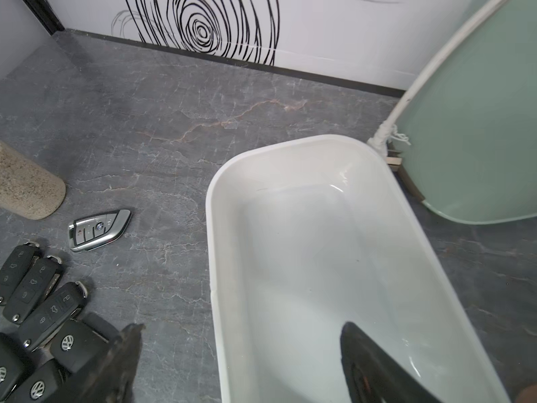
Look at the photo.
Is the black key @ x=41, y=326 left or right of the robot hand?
left
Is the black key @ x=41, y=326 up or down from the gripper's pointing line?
down
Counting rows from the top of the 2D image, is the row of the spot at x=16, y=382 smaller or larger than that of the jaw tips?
larger
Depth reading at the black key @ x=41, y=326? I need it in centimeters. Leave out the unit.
22.9
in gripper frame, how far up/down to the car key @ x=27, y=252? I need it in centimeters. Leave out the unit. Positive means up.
-8.5
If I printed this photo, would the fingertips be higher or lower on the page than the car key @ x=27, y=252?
lower
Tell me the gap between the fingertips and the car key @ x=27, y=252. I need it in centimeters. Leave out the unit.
31.0
